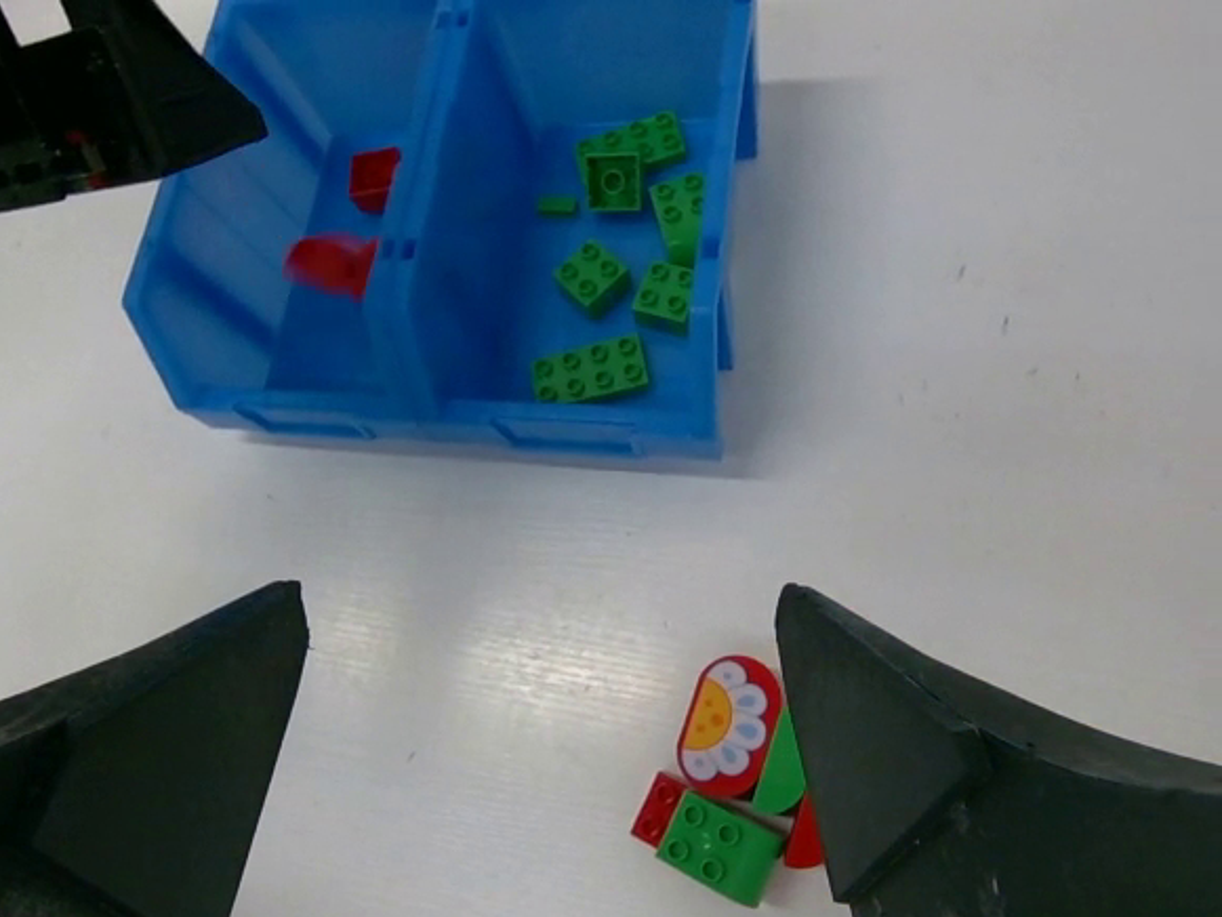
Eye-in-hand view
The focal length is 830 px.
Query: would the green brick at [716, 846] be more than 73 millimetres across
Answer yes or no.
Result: no
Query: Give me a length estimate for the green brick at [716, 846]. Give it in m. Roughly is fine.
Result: 0.05 metres
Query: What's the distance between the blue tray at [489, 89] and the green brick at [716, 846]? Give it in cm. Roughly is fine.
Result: 40 centimetres
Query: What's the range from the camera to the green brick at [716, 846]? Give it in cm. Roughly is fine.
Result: 35 centimetres
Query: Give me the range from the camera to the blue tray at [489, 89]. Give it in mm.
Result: 445 millimetres
